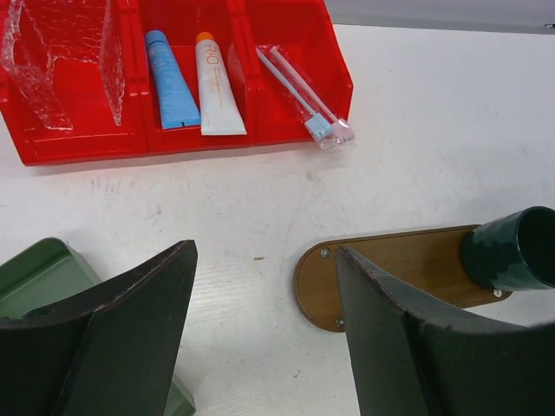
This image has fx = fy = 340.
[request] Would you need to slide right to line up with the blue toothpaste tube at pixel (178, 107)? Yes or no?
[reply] no
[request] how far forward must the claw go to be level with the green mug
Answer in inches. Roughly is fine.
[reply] 4 inches
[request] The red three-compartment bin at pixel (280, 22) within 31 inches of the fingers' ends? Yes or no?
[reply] yes
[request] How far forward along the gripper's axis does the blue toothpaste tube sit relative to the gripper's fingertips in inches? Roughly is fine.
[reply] 10 inches
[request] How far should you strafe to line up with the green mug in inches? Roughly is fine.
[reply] 10 inches right
